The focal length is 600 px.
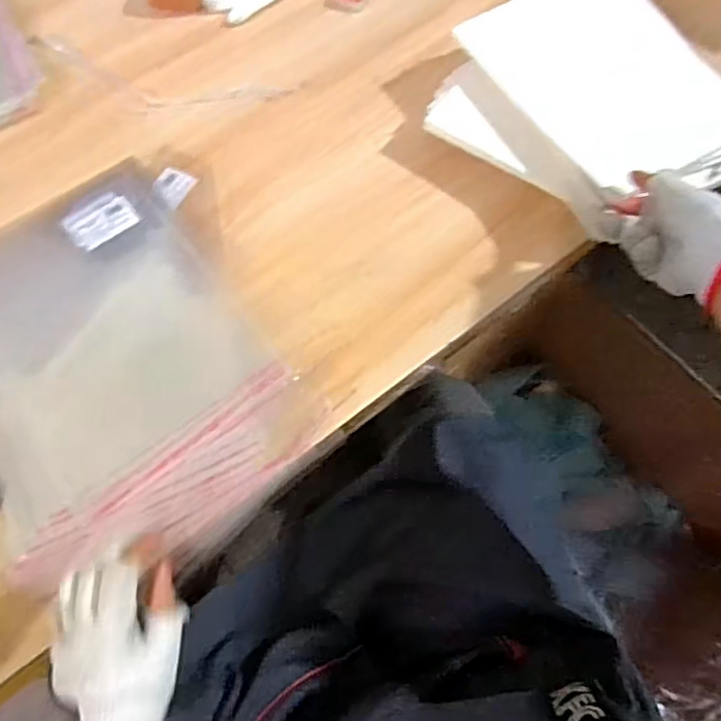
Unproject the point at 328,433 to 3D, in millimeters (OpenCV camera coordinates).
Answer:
(-28, 65, 533)

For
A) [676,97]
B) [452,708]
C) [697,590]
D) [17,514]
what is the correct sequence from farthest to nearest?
[697,590] → [676,97] → [17,514] → [452,708]

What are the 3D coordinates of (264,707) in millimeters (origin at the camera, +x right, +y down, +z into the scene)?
(-87, 312, 546)

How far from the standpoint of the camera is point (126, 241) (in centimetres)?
61.1

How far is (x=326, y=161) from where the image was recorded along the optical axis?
2.096ft

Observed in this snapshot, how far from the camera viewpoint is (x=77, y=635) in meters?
0.408

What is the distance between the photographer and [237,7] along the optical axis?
2.358ft

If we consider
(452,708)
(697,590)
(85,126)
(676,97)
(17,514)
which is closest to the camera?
(452,708)

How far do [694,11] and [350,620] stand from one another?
80.2 centimetres

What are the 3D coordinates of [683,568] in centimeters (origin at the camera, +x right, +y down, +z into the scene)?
(59.5, 38.3, 111.3)

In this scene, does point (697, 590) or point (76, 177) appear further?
point (697, 590)

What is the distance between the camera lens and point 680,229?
46.6 centimetres

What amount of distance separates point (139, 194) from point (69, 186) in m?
0.076

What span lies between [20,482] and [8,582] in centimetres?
8.4

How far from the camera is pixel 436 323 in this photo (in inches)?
22.44

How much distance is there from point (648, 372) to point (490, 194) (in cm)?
68.0

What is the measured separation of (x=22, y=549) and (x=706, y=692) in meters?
0.847

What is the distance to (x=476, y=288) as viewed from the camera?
57.8 cm

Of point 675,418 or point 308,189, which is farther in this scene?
point 675,418

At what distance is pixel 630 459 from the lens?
121.1 cm

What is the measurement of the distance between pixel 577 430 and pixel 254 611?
801 mm

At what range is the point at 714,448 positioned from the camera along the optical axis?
1.055m

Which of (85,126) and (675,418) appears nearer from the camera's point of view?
(85,126)
